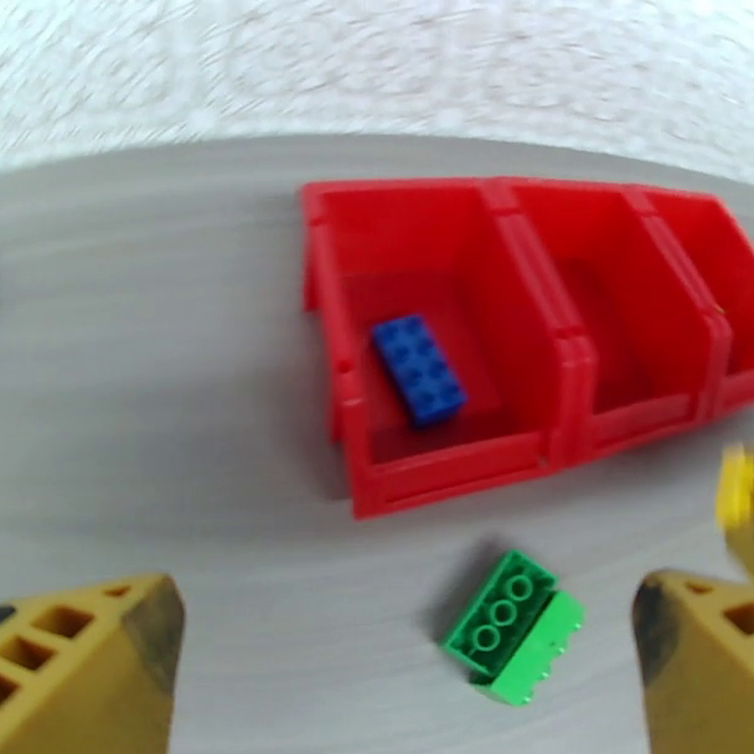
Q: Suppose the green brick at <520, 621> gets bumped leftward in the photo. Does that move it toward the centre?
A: yes
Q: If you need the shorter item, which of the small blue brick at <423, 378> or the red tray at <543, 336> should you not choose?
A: the red tray
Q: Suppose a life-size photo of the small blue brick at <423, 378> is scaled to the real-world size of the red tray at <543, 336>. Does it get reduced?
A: no
